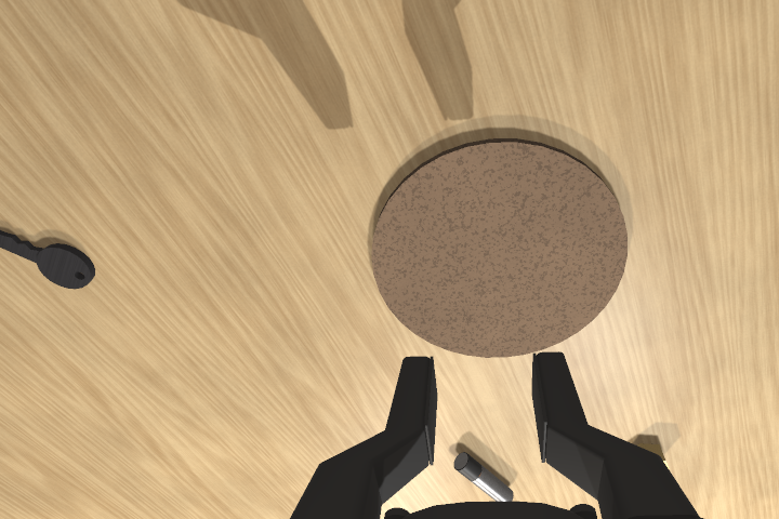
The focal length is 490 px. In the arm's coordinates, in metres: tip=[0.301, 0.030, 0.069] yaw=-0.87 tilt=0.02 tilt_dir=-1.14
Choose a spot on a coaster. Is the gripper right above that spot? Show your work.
Coaster: at (499, 248)
Spot straight below the gripper: (476, 263)
Error right in the image ≈ 0.009 m
Error up in the image ≈ 0.007 m
Image right, in the arm's axes = (cos(yaw), sin(yaw)) = (cos(-0.87), sin(-0.87)) = (0.645, -0.764)
Image up, in the arm's axes = (-sin(yaw), cos(yaw)) = (0.764, 0.645)
Move = error right × image right + error up × image up = 0.009 × (0.645, -0.764) + 0.007 × (0.764, 0.645) = (0.011, -0.002) m
Goal = tip + move = (0.301, 0.030) + (0.011, -0.002) = (0.312, 0.028) m
Distance to move = √(0.011² + (-0.002)²) = 0.011 m
Lined up (within 0.02 m)? 0.011 < 0.02, so yes
